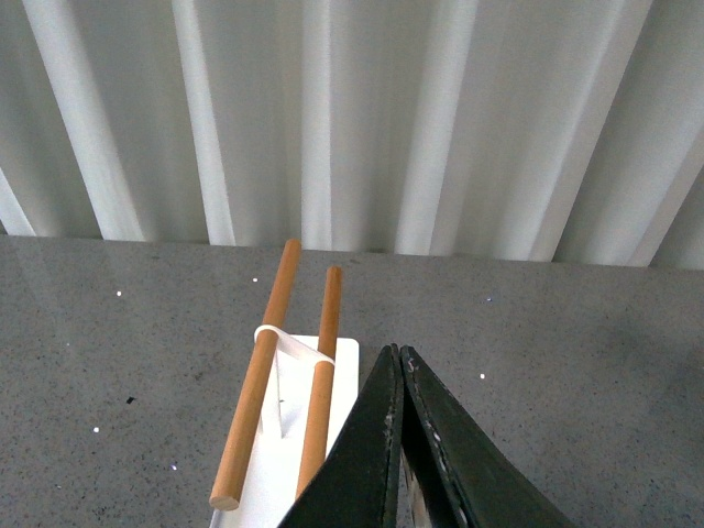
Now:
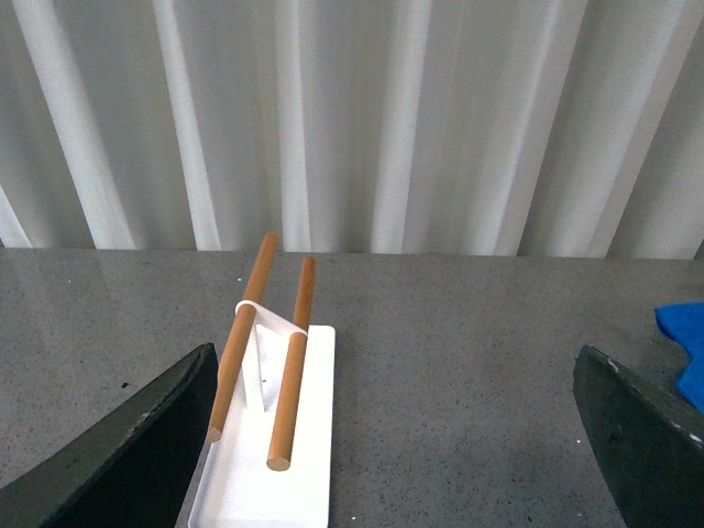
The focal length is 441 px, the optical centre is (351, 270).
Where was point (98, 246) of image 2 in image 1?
[105, 237]
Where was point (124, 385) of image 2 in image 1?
[130, 400]
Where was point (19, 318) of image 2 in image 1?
[19, 317]
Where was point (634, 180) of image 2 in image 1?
[690, 186]
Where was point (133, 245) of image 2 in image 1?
[142, 237]
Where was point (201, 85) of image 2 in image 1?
[219, 67]
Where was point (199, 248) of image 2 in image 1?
[212, 242]
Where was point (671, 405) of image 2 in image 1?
on the gripper
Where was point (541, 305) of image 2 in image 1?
[581, 320]
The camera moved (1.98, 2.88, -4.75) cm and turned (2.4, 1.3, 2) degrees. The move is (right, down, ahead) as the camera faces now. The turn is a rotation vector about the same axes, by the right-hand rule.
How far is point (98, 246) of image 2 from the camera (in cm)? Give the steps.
In image 1: (105, 237)
Lens distortion: small
Without the rotation = (105, 237) rotated by (-2.4, -1.3, -2) degrees = (91, 264)
Shift in y = 264 - 246 = 18 px
Pixels from centre = 264 - 270 = -6 px
Depth = (focal length * move down - pixels from centre * move ahead) / shift = (441 * 2.88 - (-6) * (-4.75)) / 18 = (1270.08 - 28.5) / 18 = 1241.58 / 18 = 69.0 cm
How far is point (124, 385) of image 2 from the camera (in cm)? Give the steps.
In image 1: (130, 400)
Lens distortion: small
Without the rotation = (130, 400) rotated by (-2.4, -1.3, -2) degrees = (119, 430)
Shift in y = 430 - 385 = 45 px
Pixels from centre = 430 - 270 = 160 px
Depth = (focal length * move down - pixels from centre * move ahead) / shift = (441 * 2.88 - 160 * (-4.75)) / 45 = (1270.08 - (-760)) / 45 = 2030.08 / 45 = 45.1 cm
